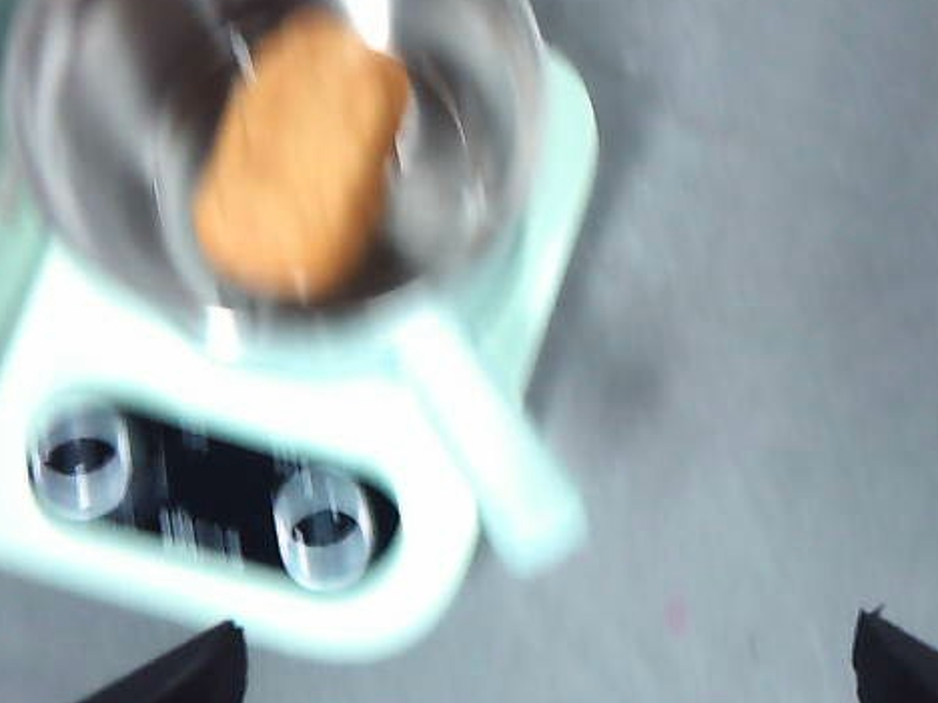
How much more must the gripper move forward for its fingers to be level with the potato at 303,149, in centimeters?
About 17.4cm
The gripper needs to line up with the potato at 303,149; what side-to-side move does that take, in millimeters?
Left by 73mm
